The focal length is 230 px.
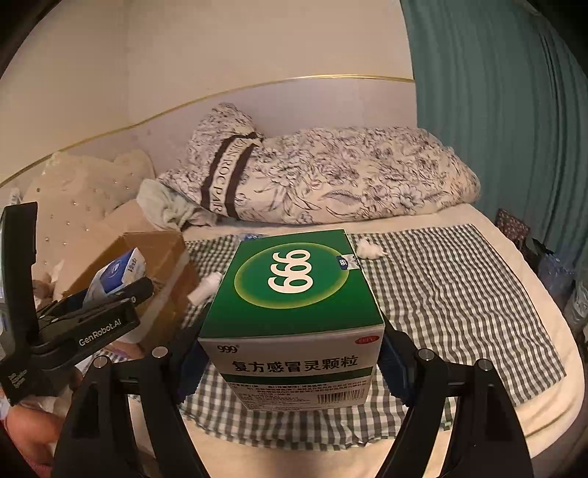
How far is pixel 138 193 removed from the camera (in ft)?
2.615

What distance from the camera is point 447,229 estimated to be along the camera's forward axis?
0.575 m

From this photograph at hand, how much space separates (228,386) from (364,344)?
308 mm

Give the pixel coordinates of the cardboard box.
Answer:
[161,257]

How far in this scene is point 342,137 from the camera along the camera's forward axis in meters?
0.842

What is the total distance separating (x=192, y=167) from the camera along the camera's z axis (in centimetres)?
79.3

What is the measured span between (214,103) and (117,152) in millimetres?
825

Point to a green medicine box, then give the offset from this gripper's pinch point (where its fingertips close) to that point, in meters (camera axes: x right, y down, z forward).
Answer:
(294, 305), offset (-0.001, -0.012, -0.036)

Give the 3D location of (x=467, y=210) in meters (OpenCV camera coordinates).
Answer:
(0.668, -0.139, 0.679)

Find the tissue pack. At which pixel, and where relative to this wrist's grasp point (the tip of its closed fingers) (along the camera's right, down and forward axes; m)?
(117, 273), offset (-0.157, -0.013, 0.025)

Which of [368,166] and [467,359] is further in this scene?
[368,166]

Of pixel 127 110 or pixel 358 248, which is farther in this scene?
pixel 127 110

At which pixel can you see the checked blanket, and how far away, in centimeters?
[459,293], 38.9 centimeters

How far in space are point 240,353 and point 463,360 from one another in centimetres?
38.2

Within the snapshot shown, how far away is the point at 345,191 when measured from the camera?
678mm

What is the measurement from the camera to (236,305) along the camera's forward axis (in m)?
0.096

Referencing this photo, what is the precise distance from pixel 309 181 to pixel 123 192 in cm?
136.0

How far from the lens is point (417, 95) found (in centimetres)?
101.0

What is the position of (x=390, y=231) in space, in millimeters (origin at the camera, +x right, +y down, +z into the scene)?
(286, -45, 632)

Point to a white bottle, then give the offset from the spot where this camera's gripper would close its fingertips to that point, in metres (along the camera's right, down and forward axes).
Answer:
(206, 286), offset (-0.201, 0.055, 0.355)

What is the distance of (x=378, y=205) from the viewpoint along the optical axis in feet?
2.214
